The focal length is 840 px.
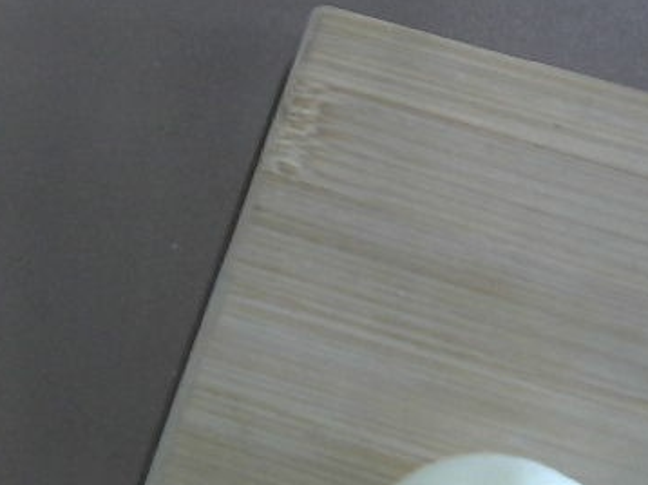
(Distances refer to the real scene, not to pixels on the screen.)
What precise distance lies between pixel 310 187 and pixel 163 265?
3.9cm

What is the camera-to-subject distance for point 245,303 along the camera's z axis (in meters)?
0.172

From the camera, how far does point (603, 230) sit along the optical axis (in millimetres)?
174

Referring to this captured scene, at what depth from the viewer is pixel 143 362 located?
0.606ft

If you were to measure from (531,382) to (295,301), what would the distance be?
0.164 feet

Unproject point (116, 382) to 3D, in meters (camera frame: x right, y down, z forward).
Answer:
(-0.044, 0.030, 0.184)

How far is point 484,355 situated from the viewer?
0.169m

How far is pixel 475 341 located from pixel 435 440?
2.1 centimetres

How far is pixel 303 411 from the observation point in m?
0.167

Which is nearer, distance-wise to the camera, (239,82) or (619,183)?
(619,183)

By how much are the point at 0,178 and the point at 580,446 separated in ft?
0.456

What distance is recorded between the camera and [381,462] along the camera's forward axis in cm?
16.4

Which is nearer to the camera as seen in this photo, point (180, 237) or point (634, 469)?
point (634, 469)

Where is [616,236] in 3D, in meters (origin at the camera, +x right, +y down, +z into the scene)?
(0.061, -0.001, 0.174)

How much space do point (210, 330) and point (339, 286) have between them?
0.090ft

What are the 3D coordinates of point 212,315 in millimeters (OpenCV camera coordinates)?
(-23, 15, 172)

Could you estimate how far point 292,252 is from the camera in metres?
0.174

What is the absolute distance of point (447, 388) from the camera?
0.167m

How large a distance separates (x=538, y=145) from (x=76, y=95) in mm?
108

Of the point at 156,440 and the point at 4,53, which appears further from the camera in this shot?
the point at 4,53

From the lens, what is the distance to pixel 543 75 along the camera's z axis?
182 millimetres
